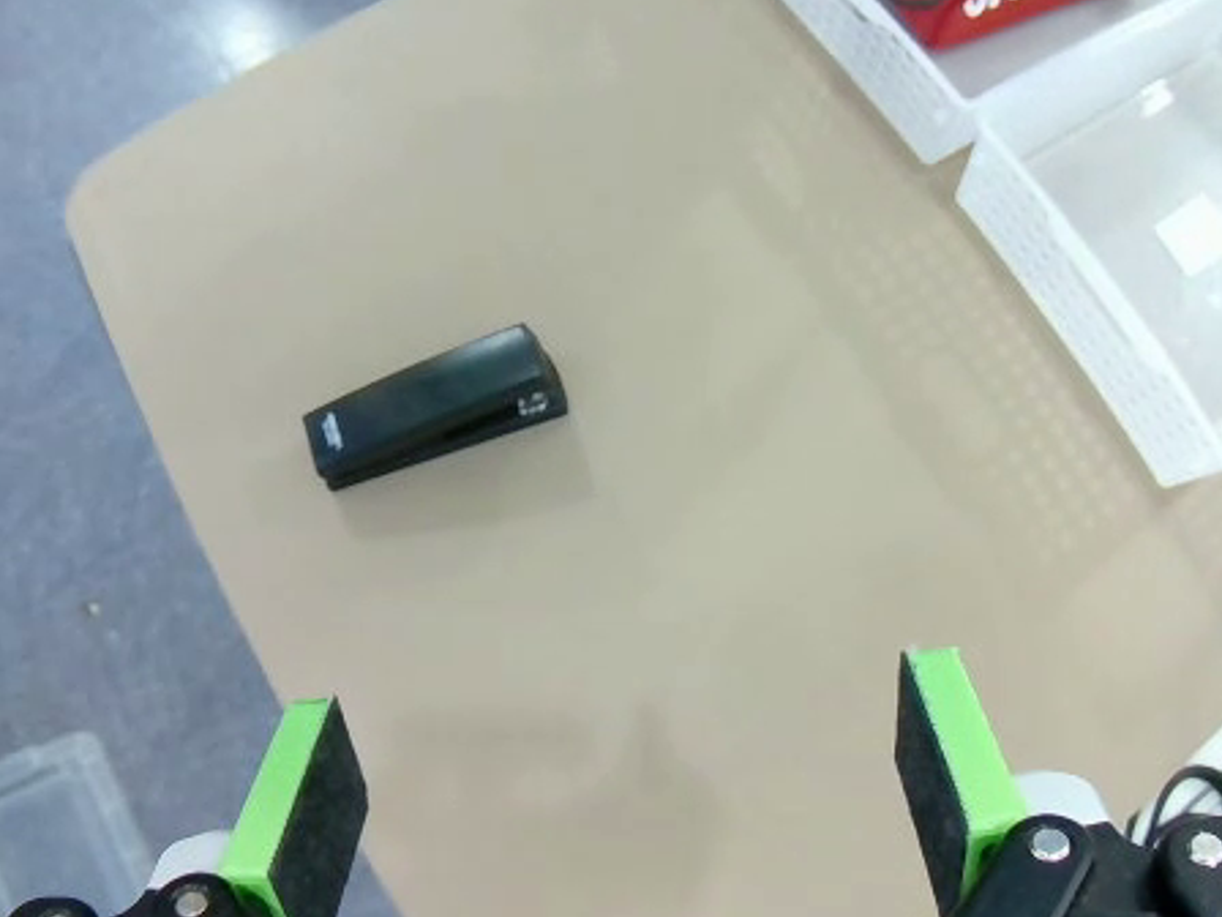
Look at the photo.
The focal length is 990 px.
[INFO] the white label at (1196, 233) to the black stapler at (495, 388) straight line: 42 centimeters
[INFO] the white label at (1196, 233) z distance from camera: 49 centimeters
